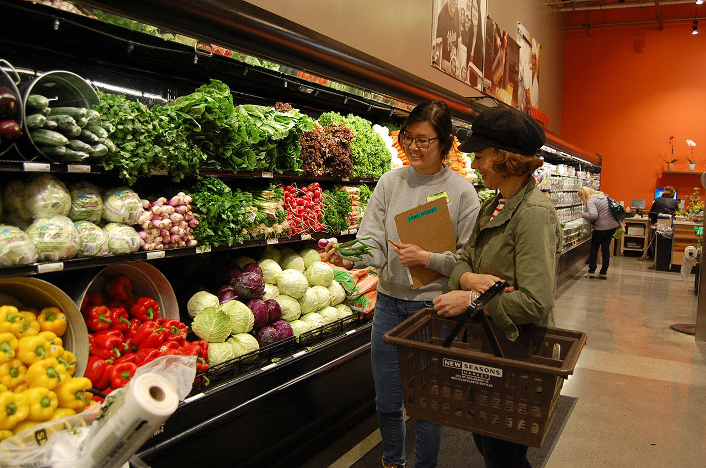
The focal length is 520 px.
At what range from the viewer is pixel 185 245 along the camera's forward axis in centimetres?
286

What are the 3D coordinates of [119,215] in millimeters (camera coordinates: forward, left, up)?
(2562, 1160, 90)

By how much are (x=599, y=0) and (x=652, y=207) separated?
5.92 meters

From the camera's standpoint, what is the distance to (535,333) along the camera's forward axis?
6.24 ft

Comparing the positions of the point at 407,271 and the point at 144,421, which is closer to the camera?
the point at 144,421

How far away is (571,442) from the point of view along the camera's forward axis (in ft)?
11.6

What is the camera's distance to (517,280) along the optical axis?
1.77m

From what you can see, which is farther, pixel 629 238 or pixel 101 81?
pixel 629 238

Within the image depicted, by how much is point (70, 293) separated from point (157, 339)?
0.48m

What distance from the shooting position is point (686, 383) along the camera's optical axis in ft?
15.6

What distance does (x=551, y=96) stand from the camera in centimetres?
1432

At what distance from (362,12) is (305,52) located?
8.20 ft

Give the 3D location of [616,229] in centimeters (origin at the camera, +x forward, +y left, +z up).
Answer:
(1067, -546, 10)

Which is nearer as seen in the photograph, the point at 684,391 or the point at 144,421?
the point at 144,421

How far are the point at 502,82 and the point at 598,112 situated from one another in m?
7.13

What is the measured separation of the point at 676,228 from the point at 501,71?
5.43 metres

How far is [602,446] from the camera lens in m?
3.49

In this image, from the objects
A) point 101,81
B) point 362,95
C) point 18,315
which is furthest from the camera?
point 362,95

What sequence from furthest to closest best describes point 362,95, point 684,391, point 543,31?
1. point 543,31
2. point 684,391
3. point 362,95

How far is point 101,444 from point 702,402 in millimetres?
4825

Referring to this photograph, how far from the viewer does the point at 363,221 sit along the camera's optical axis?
2.66 m

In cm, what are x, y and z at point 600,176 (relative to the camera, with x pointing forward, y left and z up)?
(1540, -740, 171)

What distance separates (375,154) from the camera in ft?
15.0
